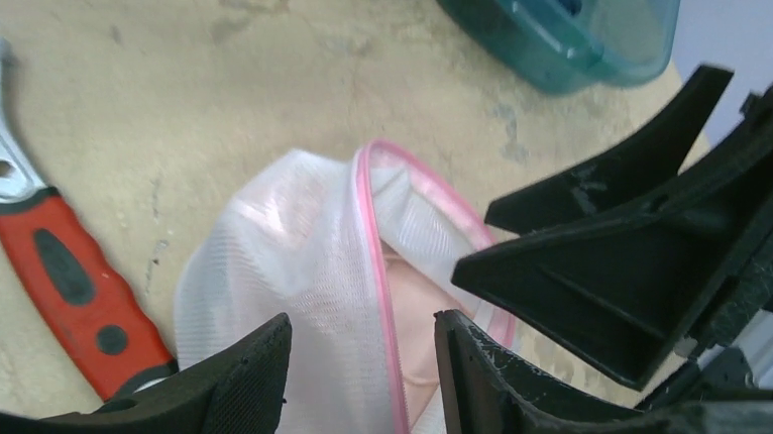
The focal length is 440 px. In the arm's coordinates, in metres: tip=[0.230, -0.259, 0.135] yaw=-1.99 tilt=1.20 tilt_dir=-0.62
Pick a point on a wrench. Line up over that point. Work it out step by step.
Wrench: pixel (79, 292)
Where the gripper would land: (366, 320)
Offset right in the picture ≈ -0.100 m
Offset up in the picture ≈ 0.019 m
Picture right, in the arm's axes = (cos(yaw), sin(yaw)) = (cos(-1.99), sin(-1.99)) = (-0.407, -0.913)
Picture up, in the arm's axes = (-sin(yaw), cos(yaw)) = (0.913, -0.407)
Move = offset right × picture right + offset up × picture up = -0.100 × (-0.407, -0.913) + 0.019 × (0.913, -0.407) = (0.058, 0.084) m
New position = tip + move = (0.230, -0.259) + (0.058, 0.084) = (0.288, -0.175) m
Distance to move = √(0.058² + 0.084²) = 0.102 m
Lined up before moving (within 0.02 m)? 0.102 ≥ 0.02, so no
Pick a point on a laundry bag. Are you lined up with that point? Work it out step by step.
Laundry bag: pixel (340, 237)
Where the gripper would land: (366, 320)
Offset right in the picture ≈ -0.008 m
Offset up in the picture ≈ 0.032 m
Picture right, in the arm's axes = (cos(yaw), sin(yaw)) = (cos(-1.99), sin(-1.99)) = (-0.407, -0.913)
Picture up, in the arm's axes = (-sin(yaw), cos(yaw)) = (0.913, -0.407)
Move = offset right × picture right + offset up × picture up = -0.008 × (-0.407, -0.913) + 0.032 × (0.913, -0.407) = (0.032, -0.006) m
New position = tip + move = (0.230, -0.259) + (0.032, -0.006) = (0.262, -0.265) m
Distance to move = √(0.032² + (-0.006)²) = 0.033 m
Lined up (within 0.02 m)? 0.033 ≥ 0.02, so no
